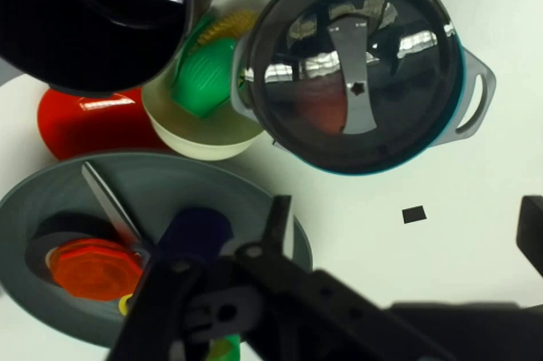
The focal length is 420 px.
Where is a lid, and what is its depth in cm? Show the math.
Pixel: (355, 74)
Edge pixels: (253, 108), (453, 28)
Size in pixels = sqrt((453 - 253)^2 + (108 - 28)^2) = 215 px
True size ≈ 11.1 cm
Depth = focal length * true size / size in pixels = 420 * 11.1 / 215 = 21.7 cm
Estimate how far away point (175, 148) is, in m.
0.258
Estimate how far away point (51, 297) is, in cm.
37.0
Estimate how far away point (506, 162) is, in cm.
37.2
